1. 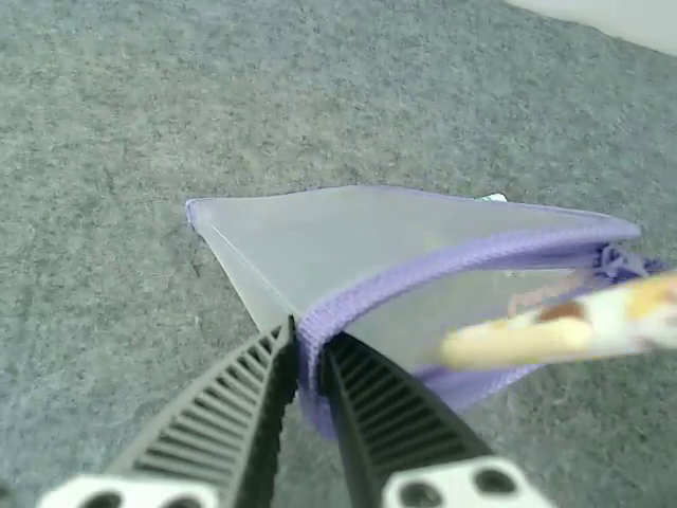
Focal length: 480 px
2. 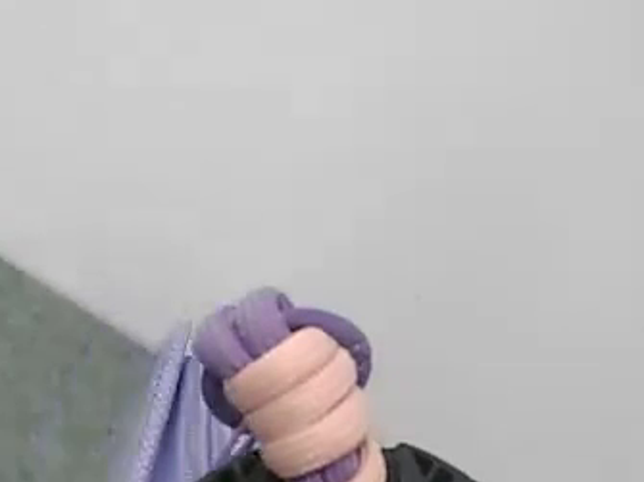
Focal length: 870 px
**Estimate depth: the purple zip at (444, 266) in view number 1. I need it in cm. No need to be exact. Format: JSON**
{"value_cm": 13}

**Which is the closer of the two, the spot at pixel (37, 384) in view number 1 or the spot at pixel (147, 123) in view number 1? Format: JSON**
{"value": "spot at pixel (37, 384) in view number 1"}

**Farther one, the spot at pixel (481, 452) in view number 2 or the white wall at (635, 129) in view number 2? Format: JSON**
{"value": "spot at pixel (481, 452) in view number 2"}

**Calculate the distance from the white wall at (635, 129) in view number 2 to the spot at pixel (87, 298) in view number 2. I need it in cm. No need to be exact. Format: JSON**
{"value_cm": 34}

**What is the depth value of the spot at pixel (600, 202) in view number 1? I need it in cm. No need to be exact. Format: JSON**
{"value_cm": 35}

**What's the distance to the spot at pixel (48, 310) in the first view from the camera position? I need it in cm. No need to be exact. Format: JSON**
{"value_cm": 24}

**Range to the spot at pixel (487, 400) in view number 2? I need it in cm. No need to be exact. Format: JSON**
{"value_cm": 56}

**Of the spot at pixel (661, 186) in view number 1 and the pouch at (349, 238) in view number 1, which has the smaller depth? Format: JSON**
{"value": "pouch at (349, 238) in view number 1"}

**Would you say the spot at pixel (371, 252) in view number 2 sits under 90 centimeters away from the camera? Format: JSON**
{"value": true}

